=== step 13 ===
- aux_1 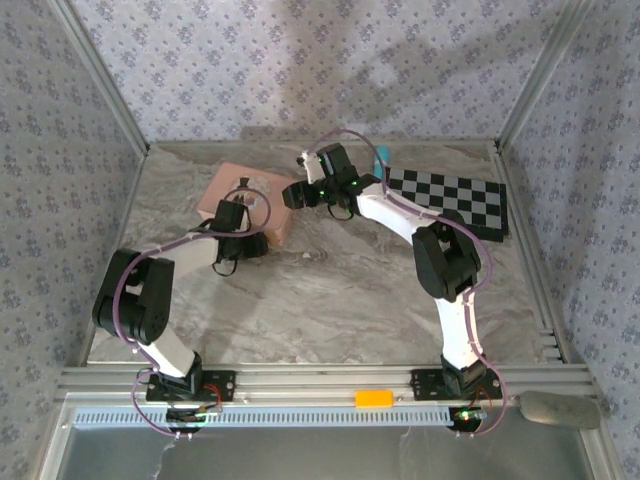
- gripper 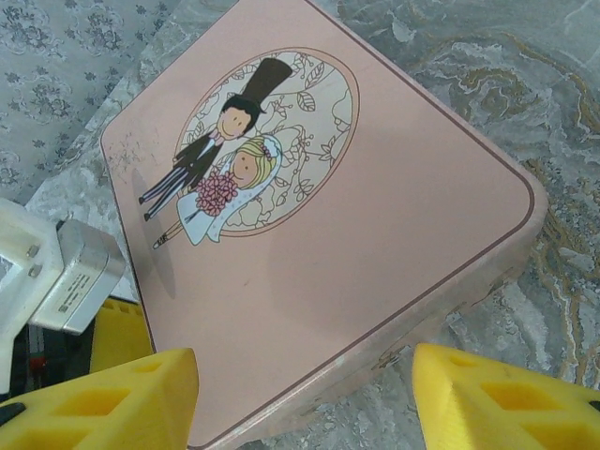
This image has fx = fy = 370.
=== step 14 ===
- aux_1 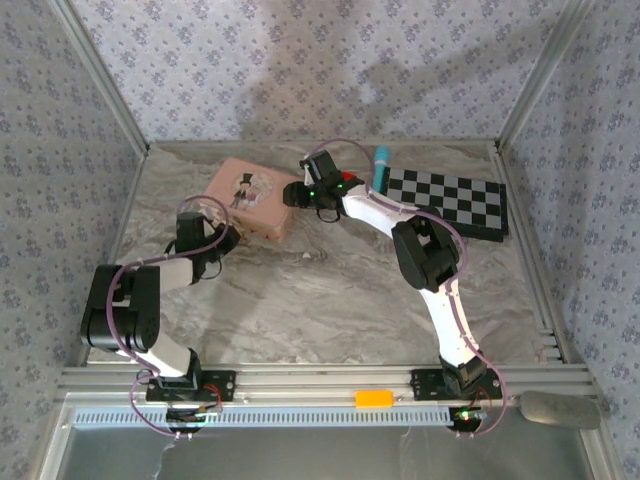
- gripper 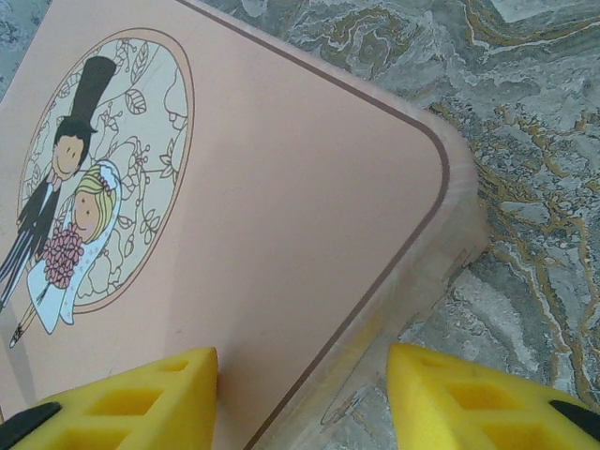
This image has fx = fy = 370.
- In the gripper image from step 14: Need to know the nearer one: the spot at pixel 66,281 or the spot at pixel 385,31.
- The spot at pixel 66,281 is closest.
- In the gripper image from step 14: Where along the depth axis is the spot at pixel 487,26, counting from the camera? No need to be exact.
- Its depth is about 0.16 m.
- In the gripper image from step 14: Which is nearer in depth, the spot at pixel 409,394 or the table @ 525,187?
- The spot at pixel 409,394 is nearer the lens.
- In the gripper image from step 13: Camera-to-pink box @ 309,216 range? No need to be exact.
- Somewhere near 0.16 m.
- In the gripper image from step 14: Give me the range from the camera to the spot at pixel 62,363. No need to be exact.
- The spot at pixel 62,363 sits about 0.13 m away.
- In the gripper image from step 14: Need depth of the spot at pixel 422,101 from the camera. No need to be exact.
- That's 0.17 m.
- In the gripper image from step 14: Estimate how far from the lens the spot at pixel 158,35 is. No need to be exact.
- I'd say 0.14 m.
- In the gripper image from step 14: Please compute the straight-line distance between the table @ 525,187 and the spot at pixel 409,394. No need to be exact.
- Just about 0.10 m.
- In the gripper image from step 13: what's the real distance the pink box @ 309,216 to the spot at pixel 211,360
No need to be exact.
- Looks like 0.08 m.
